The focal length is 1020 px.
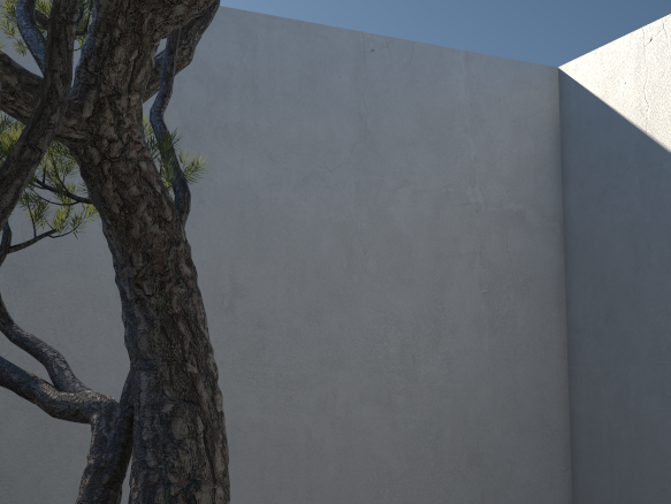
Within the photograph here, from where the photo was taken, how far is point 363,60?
5121 millimetres

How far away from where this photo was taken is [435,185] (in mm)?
5207

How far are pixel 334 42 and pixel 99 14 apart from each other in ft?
12.2

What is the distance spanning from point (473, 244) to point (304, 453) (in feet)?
4.69

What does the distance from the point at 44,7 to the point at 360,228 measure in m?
2.93

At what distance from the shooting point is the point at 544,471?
5.26 meters

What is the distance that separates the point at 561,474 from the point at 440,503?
777mm

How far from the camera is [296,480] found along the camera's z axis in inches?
182

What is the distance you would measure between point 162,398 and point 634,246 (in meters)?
4.01

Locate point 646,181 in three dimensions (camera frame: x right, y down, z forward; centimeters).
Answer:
(153, -35, 501)

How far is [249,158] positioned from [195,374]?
11.0 ft

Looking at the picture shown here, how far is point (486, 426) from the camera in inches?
202

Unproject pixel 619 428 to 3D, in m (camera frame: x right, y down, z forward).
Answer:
(1.44, 0.89, 5.04)

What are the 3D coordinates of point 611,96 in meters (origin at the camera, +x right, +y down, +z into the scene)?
(1.42, -0.80, 5.28)

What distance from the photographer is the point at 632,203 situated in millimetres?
5083

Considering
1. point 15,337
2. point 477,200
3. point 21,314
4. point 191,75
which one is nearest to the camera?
point 15,337

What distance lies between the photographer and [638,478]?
4894mm

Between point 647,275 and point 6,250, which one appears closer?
point 6,250

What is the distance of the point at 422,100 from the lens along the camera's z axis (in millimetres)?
5247

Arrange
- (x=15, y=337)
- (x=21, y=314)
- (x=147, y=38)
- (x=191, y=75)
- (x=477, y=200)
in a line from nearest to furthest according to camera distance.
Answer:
(x=147, y=38), (x=15, y=337), (x=21, y=314), (x=191, y=75), (x=477, y=200)

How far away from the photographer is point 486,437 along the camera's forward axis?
16.8 ft

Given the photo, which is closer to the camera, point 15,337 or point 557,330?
point 15,337

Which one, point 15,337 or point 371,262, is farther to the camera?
point 371,262
